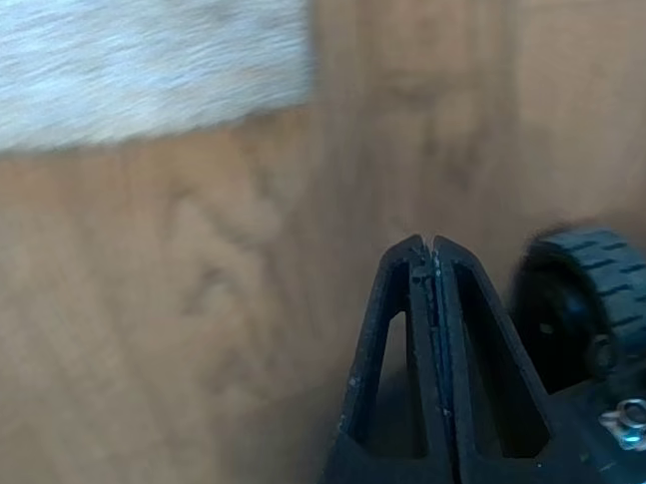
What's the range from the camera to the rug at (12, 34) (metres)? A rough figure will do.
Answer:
Close to 0.33 metres.
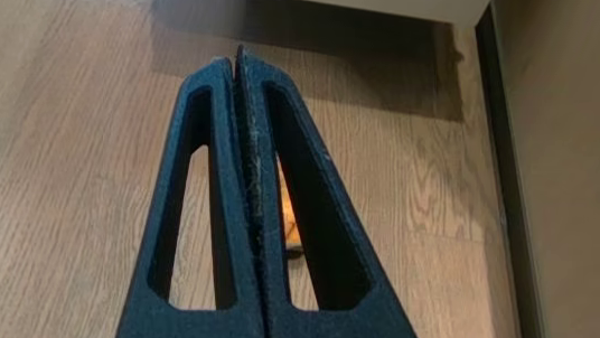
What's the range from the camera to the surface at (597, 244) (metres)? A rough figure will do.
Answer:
Close to 0.75 metres.
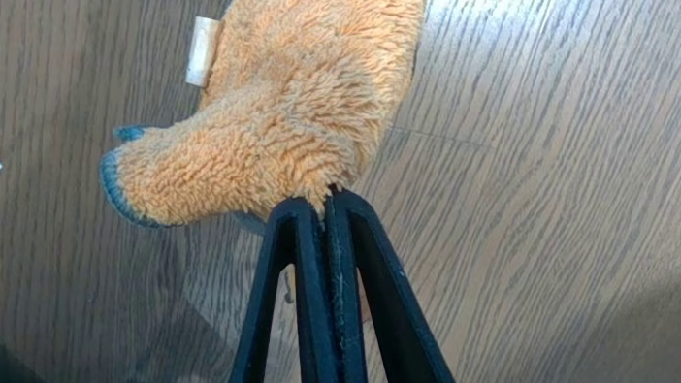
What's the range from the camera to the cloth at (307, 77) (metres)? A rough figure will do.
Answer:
Close to 0.15 metres.
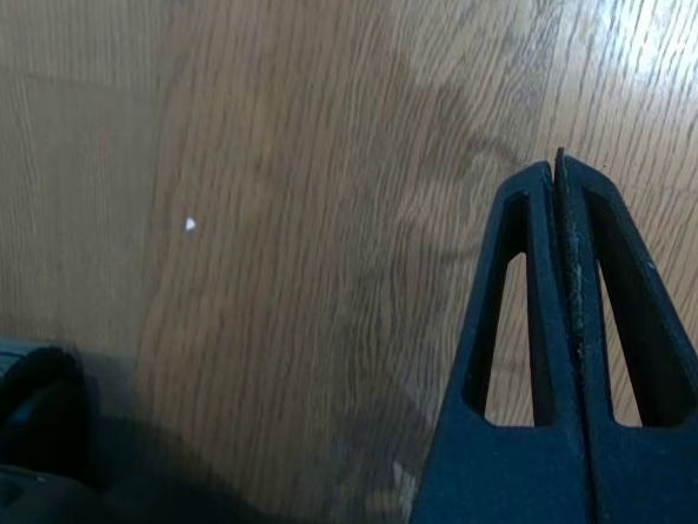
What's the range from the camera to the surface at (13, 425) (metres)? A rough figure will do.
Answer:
Close to 0.51 metres.
